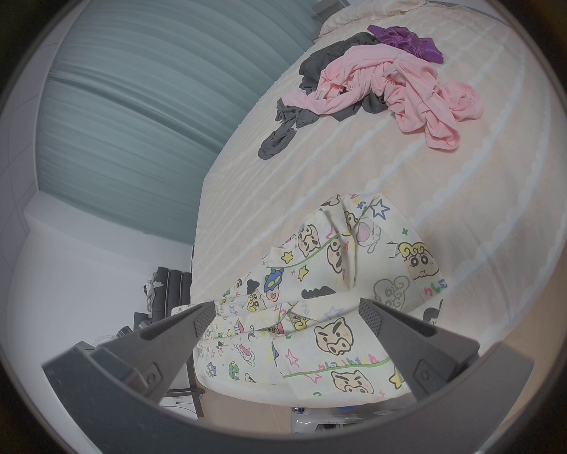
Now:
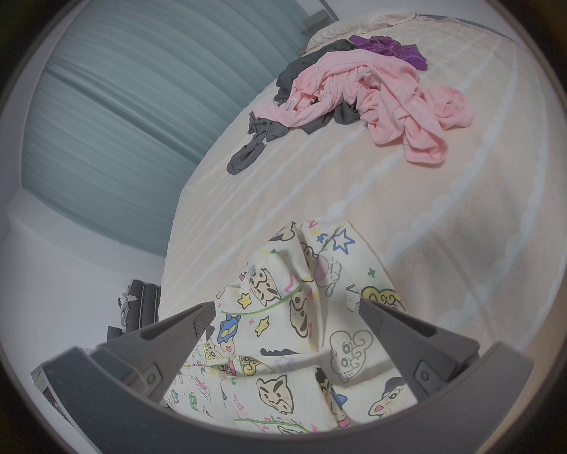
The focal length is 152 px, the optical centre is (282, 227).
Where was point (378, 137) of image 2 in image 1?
[404, 126]
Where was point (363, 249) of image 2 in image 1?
[397, 214]
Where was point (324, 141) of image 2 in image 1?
[355, 127]
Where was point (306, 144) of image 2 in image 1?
[339, 130]
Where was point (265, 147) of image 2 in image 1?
[296, 133]
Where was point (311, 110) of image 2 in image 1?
[341, 99]
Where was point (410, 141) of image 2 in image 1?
[430, 130]
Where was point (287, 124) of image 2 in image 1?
[318, 112]
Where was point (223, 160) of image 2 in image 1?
[250, 147]
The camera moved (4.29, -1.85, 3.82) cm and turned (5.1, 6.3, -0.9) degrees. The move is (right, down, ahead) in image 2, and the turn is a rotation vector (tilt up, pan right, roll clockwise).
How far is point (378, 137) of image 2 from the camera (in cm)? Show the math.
Same point in image 1: (404, 126)
Lens distortion: too large to triangulate
Depth by eye ~ 15.1 cm
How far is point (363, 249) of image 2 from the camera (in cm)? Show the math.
Same point in image 1: (397, 214)
Lens distortion: too large to triangulate
Depth by eye ~ 13.5 cm
